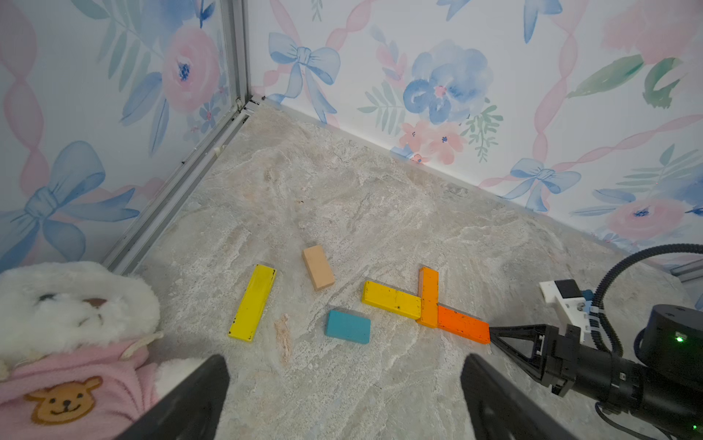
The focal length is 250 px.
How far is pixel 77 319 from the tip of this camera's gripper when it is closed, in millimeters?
231

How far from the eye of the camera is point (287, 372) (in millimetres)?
296

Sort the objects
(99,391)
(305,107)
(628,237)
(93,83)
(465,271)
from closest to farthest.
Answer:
(99,391)
(93,83)
(465,271)
(305,107)
(628,237)

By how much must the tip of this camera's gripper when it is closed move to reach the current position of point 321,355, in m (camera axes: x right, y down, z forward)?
(-0.032, 0.108, 0.219)

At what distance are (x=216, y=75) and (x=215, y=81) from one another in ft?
0.036

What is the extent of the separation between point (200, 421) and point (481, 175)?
2.095ft

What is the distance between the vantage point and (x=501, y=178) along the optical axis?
57.1 cm

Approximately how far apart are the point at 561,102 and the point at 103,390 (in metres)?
0.706

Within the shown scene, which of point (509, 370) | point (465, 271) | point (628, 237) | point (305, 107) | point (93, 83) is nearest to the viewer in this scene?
point (93, 83)

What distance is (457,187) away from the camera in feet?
1.814

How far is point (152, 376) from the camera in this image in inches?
8.94

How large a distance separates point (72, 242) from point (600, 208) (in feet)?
3.143

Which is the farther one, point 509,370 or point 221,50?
point 221,50

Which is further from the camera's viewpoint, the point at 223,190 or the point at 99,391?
the point at 223,190

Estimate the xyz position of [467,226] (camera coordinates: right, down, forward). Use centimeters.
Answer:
(24.5, 0.6, 50.1)

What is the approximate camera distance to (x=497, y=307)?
425 millimetres

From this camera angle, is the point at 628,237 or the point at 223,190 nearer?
the point at 223,190

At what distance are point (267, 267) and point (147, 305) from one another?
0.130 m

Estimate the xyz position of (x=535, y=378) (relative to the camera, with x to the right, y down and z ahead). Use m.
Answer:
(0.251, 0.193, 0.327)

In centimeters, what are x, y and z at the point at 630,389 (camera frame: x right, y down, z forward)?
(32.0, 17.5, 27.6)

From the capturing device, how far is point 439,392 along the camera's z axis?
0.331 meters

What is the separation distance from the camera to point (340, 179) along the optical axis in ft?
1.544

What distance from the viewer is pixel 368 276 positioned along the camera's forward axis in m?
0.387

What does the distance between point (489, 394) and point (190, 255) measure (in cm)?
36.0

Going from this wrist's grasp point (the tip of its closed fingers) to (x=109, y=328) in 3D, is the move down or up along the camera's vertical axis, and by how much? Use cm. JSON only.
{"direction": "down", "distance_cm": 3.1}

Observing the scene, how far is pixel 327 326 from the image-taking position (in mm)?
322

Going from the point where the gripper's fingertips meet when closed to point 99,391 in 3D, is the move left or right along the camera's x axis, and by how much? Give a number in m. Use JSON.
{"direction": "left", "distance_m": 0.196}
